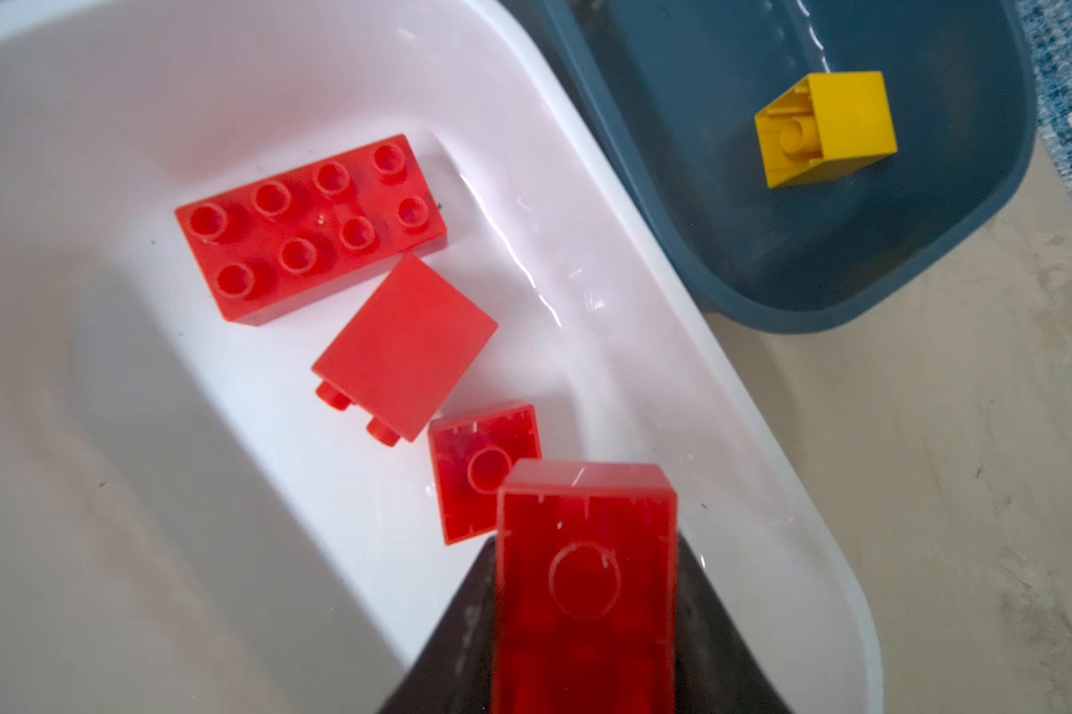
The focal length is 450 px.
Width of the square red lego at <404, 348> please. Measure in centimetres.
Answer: 3.3 centimeters
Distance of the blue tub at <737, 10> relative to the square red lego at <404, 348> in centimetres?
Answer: 19.6 centimeters
